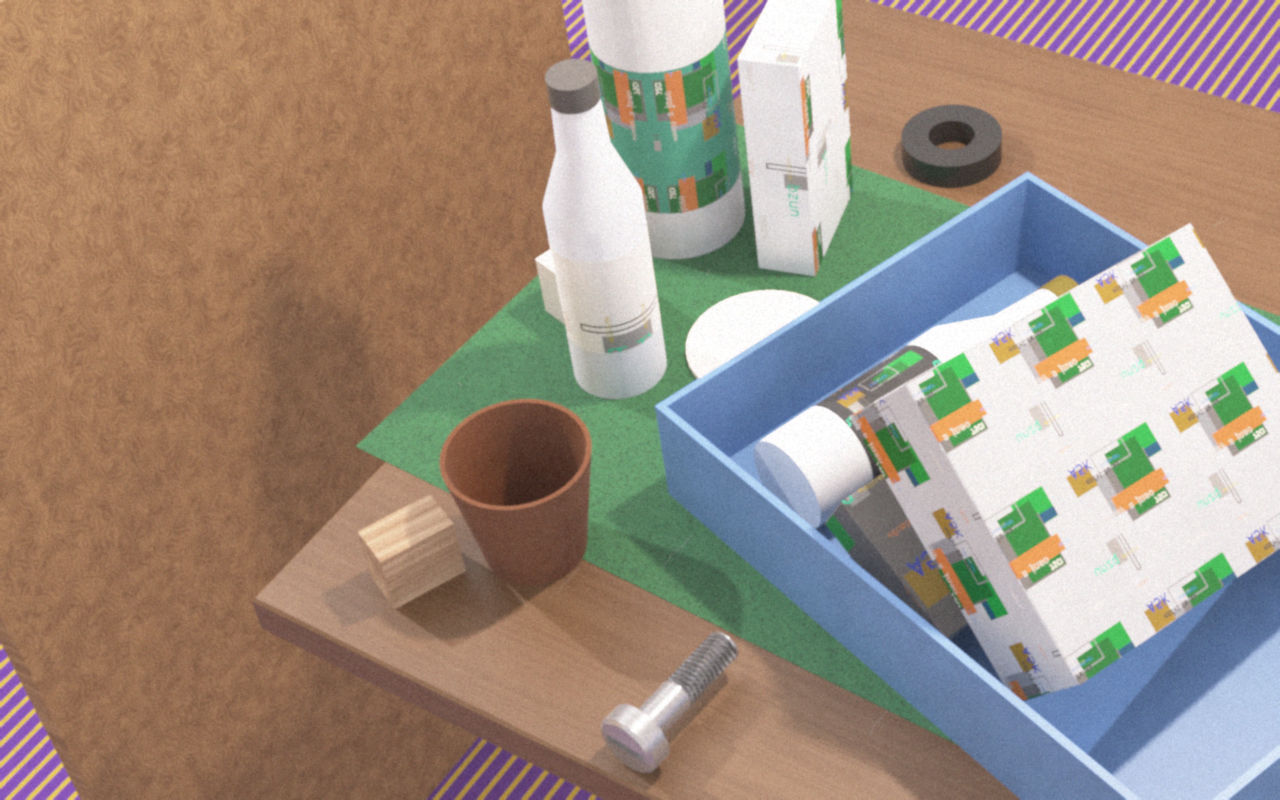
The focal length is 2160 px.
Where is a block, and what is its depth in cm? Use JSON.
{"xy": [412, 551], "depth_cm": 124.9}
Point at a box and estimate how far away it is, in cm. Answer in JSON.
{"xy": [796, 131], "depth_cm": 134.9}
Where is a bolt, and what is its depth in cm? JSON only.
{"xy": [665, 706], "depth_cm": 116.1}
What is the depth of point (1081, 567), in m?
1.098
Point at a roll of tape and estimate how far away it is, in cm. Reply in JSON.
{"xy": [951, 161], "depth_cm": 147.2}
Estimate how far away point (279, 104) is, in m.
1.605
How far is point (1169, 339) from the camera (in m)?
1.161
